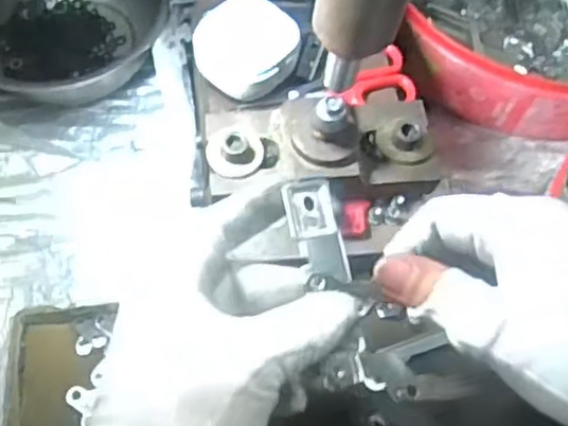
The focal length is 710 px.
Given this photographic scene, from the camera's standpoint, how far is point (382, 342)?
0.311 m

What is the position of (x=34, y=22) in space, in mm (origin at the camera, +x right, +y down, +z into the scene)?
(-199, -152, 549)

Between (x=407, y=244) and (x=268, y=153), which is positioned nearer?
(x=407, y=244)

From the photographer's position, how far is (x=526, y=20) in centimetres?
59.6

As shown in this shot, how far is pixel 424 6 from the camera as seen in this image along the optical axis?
59.3cm

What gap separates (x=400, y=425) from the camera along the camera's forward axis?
0.371 meters

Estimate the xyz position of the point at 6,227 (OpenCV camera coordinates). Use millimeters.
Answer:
(-190, 10, 473)

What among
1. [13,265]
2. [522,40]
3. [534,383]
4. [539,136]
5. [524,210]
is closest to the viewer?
[534,383]

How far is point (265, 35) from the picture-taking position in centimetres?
39.1

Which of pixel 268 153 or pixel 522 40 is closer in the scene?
pixel 268 153

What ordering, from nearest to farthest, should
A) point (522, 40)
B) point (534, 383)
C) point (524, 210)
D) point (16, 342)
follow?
point (534, 383), point (524, 210), point (16, 342), point (522, 40)

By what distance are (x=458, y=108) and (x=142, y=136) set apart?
235mm

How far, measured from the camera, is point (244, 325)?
0.889 feet

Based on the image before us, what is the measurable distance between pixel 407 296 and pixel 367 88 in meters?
0.166

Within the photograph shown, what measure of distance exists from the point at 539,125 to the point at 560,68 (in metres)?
0.075

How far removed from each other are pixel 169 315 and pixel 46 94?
0.932ft

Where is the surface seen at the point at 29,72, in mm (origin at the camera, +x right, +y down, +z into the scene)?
(-196, -108, 528)

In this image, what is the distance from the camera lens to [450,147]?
21.32 inches

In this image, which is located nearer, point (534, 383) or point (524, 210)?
point (534, 383)

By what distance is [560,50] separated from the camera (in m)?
0.584

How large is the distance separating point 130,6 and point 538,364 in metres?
0.427

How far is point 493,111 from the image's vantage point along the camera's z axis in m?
0.531

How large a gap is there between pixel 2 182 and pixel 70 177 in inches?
1.90
